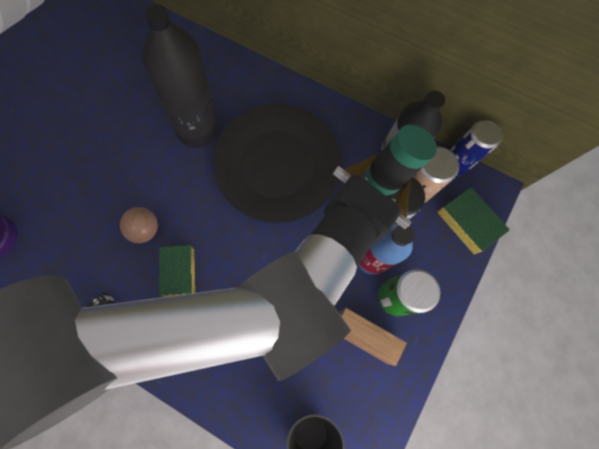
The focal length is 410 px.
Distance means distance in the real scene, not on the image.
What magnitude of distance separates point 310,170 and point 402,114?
0.20m

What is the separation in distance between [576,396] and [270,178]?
4.057 feet

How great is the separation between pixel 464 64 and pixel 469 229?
28.7 cm

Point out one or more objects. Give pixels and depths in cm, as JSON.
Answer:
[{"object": "sponge", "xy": [176, 270], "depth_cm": 70.9}, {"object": "block", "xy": [373, 338], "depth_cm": 69.2}, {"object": "can", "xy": [409, 294], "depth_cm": 64.3}, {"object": "bottle", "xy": [388, 250], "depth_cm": 62.9}]

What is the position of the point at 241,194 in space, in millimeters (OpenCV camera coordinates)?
(-114, -60, 783)

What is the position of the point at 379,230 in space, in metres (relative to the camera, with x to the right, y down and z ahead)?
(0.074, 0.005, 0.390)

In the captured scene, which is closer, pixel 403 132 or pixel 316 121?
pixel 403 132

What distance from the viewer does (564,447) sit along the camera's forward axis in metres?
1.31

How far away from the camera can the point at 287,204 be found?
0.79m

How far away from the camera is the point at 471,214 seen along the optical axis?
0.78 metres

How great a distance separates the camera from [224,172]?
0.79 m

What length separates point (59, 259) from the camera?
73.4cm

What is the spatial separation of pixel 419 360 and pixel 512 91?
1.523 ft

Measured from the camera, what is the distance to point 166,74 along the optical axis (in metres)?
0.58

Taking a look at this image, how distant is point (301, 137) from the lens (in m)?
0.83

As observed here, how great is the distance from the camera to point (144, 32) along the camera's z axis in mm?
878

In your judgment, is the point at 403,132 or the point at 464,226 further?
the point at 464,226
